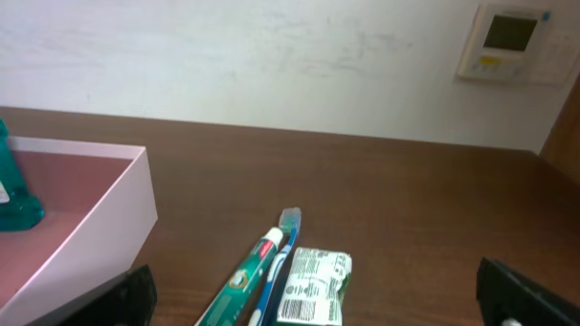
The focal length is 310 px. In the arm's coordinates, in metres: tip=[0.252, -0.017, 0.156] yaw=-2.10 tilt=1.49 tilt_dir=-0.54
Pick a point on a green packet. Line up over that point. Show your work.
Green packet: at (309, 315)
Going straight down, the gripper lands: below the picture
Error right in the picture: about 0.019 m
Error up in the picture: about 0.084 m
Picture right, in the arm's axes = (cos(yaw), sin(yaw)) = (cos(-2.10), sin(-2.10)) = (-0.505, -0.863)
Picture up, in the arm's axes = (-sin(yaw), cos(yaw)) = (0.863, -0.505)
Move = error right * picture right + error up * picture up = 0.019 * (-0.505, -0.863) + 0.084 * (0.863, -0.505) = (0.063, -0.059) m
Goal = tip + move = (0.252, -0.017) + (0.063, -0.059) = (0.315, -0.076) m
Distance to move = sqrt(0.063^2 + (-0.059)^2) = 0.086 m
Already lined up (within 0.02 m)? 0.086 >= 0.02, so no
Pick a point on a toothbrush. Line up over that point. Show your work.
Toothbrush: at (290, 219)
Going straight down, the gripper lands: below the picture
Error right in the picture: about 0.001 m
Error up in the picture: about 0.221 m
Picture right, in the arm's axes = (cos(yaw), sin(yaw)) = (cos(-2.10), sin(-2.10)) = (-0.505, -0.863)
Picture up, in the arm's axes = (-sin(yaw), cos(yaw)) = (0.863, -0.505)
Move = error right * picture right + error up * picture up = 0.001 * (-0.505, -0.863) + 0.221 * (0.863, -0.505) = (0.190, -0.112) m
Goal = tip + move = (0.252, -0.017) + (0.190, -0.112) = (0.442, -0.129) m
Distance to move = sqrt(0.190^2 + (-0.112)^2) = 0.221 m
Already lined up (within 0.02 m)? 0.221 >= 0.02, so no
